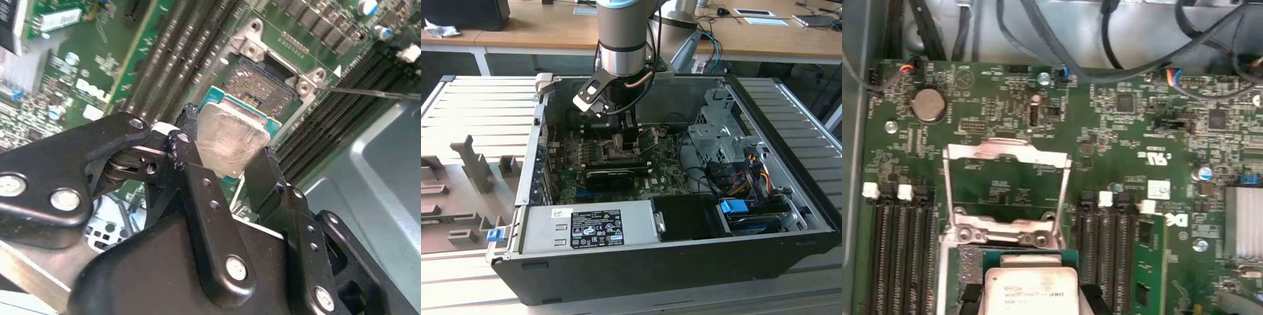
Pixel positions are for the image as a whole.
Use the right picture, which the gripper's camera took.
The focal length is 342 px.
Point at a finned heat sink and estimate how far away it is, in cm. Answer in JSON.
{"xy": [1259, 221], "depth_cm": 19.6}
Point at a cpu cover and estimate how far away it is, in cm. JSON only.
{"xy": [1006, 151], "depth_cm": 21.1}
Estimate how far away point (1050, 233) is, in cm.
20.3
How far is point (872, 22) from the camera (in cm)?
21.6
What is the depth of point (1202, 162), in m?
0.210
